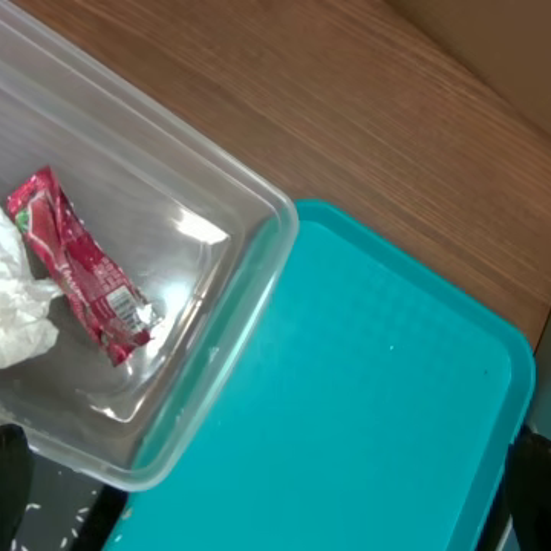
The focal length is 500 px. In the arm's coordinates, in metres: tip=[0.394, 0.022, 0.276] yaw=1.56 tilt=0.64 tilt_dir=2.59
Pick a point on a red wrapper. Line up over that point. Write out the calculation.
Red wrapper: pixel (110, 308)
Spot straight below the gripper: (129, 354)
Offset right in the image ≈ -0.016 m
Offset up in the image ≈ 0.032 m
Image right, in the arm's axes = (cos(yaw), sin(yaw)) = (cos(1.56), sin(1.56)) = (0.011, 1.000)
Image up, in the arm's axes = (-sin(yaw), cos(yaw)) = (-1.000, 0.011)
Move = offset right · image right + offset up · image up = -0.016 · (0.011, 1.000) + 0.032 · (-1.000, 0.011) = (-0.032, -0.016) m
Goal = tip + move = (0.394, 0.022) + (-0.032, -0.016) = (0.362, 0.006) m
Distance to move = √((-0.032)² + (-0.016)²) = 0.036 m
Lined up already (within 0.02 m)? 0.036 ≥ 0.02, so no
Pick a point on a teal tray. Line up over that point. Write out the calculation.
Teal tray: pixel (342, 458)
Spot straight below the gripper: (129, 354)
Offset right in the image ≈ 0.170 m
Offset up in the image ≈ -0.087 m
Image right, in the arm's axes = (cos(yaw), sin(yaw)) = (cos(1.56), sin(1.56)) = (0.011, 1.000)
Image up, in the arm's axes = (-sin(yaw), cos(yaw)) = (-1.000, 0.011)
Move = offset right · image right + offset up · image up = 0.170 · (0.011, 1.000) + (-0.087) · (-1.000, 0.011) = (0.089, 0.169) m
Goal = tip + move = (0.394, 0.022) + (0.089, 0.169) = (0.483, 0.191) m
Distance to move = √(0.089² + 0.169²) = 0.191 m
Lined up already (within 0.02 m)? 0.191 ≥ 0.02, so no
